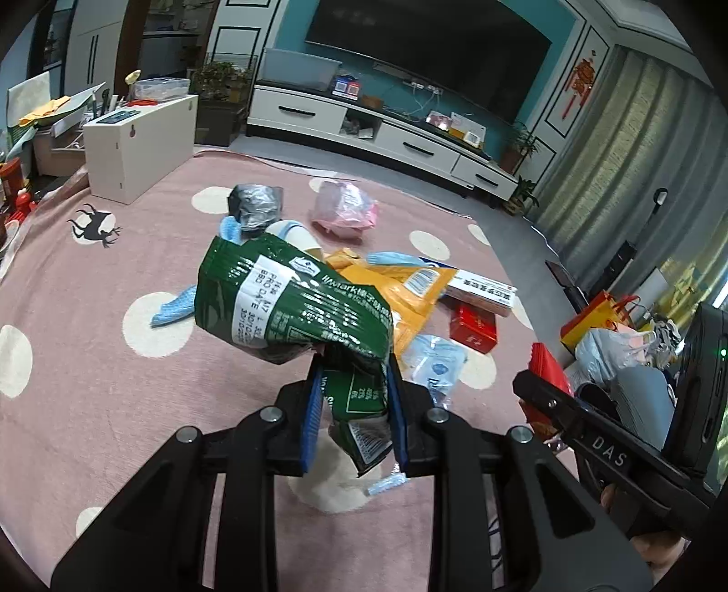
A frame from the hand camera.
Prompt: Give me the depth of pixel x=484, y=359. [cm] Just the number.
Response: 29.8

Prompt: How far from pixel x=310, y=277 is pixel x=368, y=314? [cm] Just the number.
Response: 2.5

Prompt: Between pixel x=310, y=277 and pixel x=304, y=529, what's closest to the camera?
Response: pixel x=310, y=277

